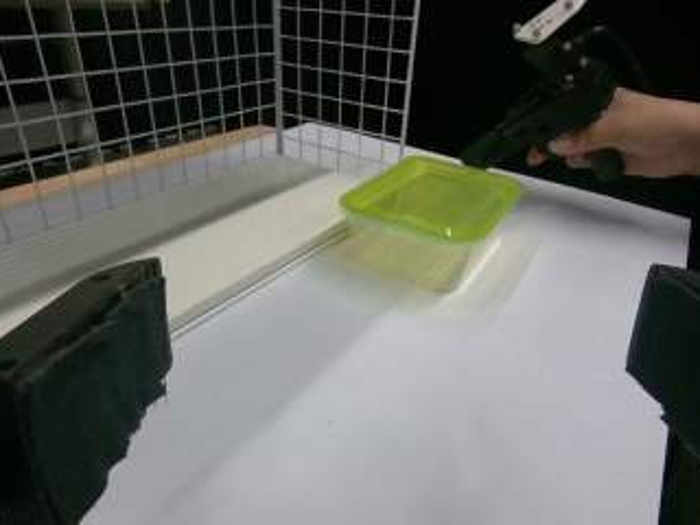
(1) Range to the point at (171, 440) in centimeters? Roughly is fine. Say it as you would aloud.
Solution: Twenty-two centimetres
(2) For this image, determine the depth of the container located at (432, 204). [centimeters] Roughly is fine. Say it as you would aloud.
Solution: Forty-one centimetres
(3) Let me know the depth of the point at (611, 318). [centimeters] Roughly is fine. Say it as you would aloud.
Solution: Thirty-three centimetres
